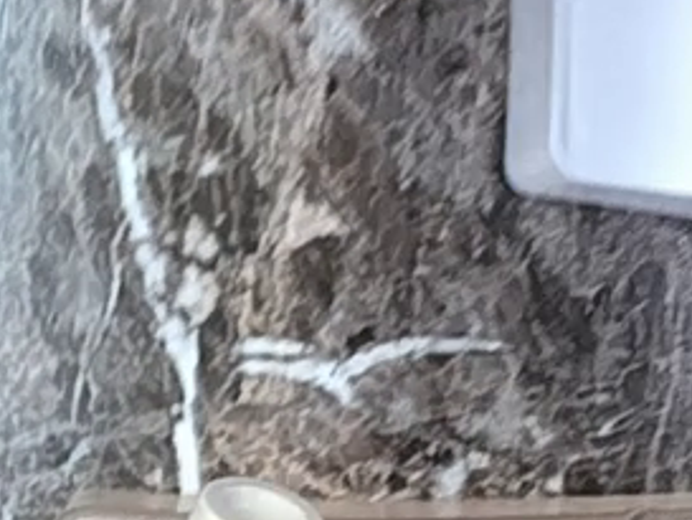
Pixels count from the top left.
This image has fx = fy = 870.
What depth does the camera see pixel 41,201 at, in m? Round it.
0.22 m.
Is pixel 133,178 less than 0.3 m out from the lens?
Yes.
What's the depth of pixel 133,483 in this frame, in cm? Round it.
22 cm.
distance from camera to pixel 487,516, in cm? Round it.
21 cm.
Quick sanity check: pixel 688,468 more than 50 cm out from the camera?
No.
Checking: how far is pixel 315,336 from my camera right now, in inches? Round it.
9 in.
